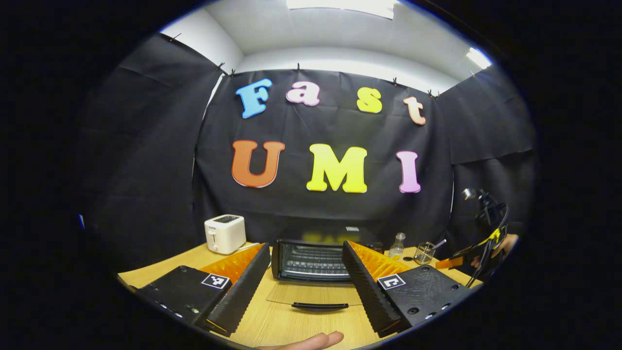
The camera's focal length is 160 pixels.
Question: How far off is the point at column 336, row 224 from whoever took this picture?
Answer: The estimated depth of the point at column 336, row 224 from the camera is 0.731 m.

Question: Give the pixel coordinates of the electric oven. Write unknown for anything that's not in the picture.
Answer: column 313, row 259

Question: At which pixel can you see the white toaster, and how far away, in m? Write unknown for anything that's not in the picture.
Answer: column 225, row 234, 0.481 m

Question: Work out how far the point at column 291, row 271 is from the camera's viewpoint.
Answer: The point at column 291, row 271 sits 0.407 m from the camera.

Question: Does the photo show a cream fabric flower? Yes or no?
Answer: No

